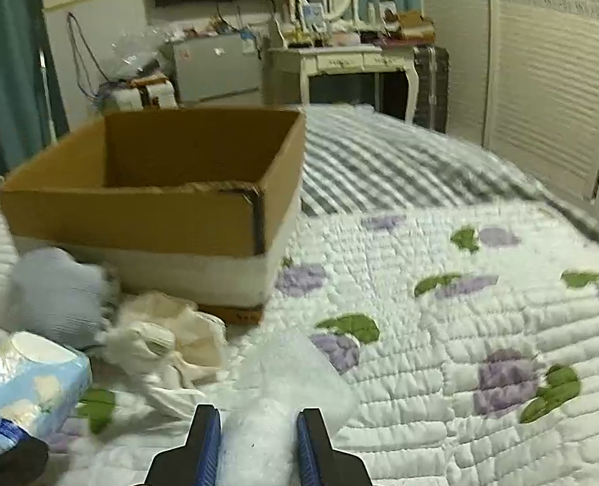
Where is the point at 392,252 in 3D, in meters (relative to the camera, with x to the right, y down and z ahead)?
(0.082, 0.007, 0.357)

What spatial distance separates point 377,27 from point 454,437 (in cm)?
236.7

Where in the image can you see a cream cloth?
(171, 344)

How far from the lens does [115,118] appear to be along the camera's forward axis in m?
0.398

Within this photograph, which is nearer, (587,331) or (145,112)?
(587,331)

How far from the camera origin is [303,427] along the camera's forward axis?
10.3cm

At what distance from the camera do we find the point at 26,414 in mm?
129

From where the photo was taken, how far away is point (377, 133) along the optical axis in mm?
579

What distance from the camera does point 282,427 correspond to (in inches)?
4.26

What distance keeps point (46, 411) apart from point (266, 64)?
7.081ft

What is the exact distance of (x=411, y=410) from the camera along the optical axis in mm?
195

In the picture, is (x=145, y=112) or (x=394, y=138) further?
(x=394, y=138)

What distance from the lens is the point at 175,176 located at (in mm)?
422

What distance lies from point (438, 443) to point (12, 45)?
2299mm

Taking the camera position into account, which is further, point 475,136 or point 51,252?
point 475,136

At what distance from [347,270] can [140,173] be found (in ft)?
0.817

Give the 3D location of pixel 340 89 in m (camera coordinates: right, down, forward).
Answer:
(0.255, -0.915, 2.313)

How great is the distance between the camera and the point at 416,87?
2207mm
